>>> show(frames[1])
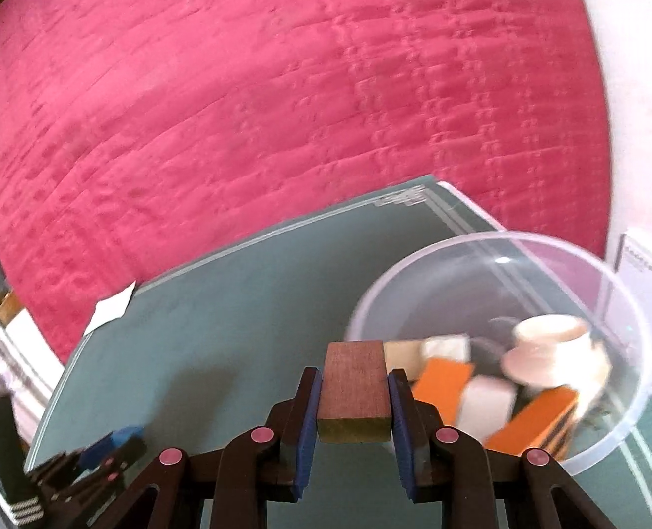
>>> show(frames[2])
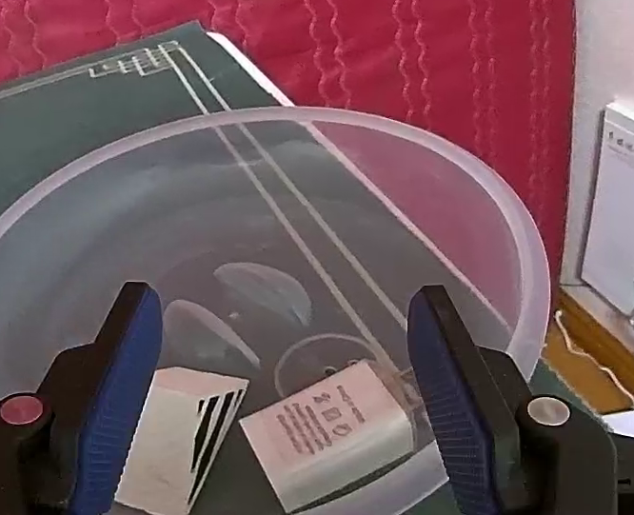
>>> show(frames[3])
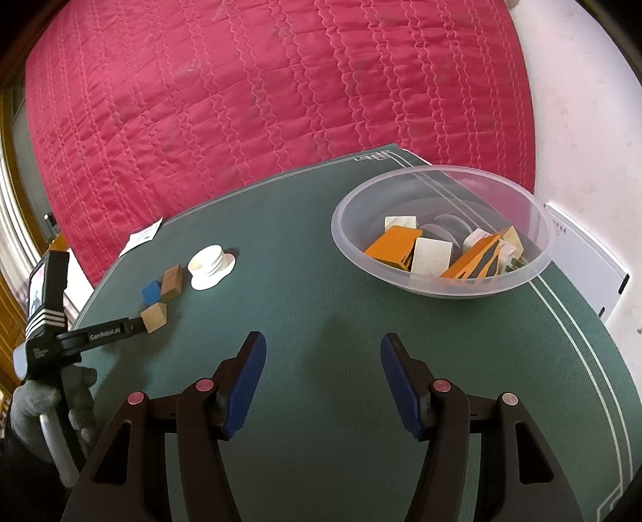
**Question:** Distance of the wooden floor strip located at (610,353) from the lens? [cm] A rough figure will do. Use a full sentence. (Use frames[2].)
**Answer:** The photo places the wooden floor strip located at (610,353) at a depth of 93 cm.

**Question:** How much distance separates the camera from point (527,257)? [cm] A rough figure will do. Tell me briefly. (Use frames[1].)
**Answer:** Point (527,257) sits 24 cm from the camera.

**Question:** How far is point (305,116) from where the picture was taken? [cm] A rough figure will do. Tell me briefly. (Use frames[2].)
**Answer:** Point (305,116) sits 29 cm from the camera.

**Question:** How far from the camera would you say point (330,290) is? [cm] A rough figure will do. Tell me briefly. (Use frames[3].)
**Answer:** The z-distance from the camera to point (330,290) is 22 cm.

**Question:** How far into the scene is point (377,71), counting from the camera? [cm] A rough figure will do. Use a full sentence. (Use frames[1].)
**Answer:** Seen from the camera, point (377,71) lies at a depth of 43 cm.

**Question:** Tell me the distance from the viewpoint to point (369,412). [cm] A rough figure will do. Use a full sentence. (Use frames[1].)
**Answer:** From where the picture was taken, point (369,412) is about 10 cm away.

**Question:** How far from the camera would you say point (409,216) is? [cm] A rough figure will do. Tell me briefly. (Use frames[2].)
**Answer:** The photo places point (409,216) at a depth of 27 cm.

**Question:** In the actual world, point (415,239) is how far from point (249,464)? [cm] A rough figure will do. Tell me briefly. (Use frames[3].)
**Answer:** distance from point (415,239) to point (249,464) is roughly 21 cm

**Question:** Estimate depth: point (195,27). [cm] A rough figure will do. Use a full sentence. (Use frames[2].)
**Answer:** Seen from the camera, point (195,27) lies at a depth of 52 cm.

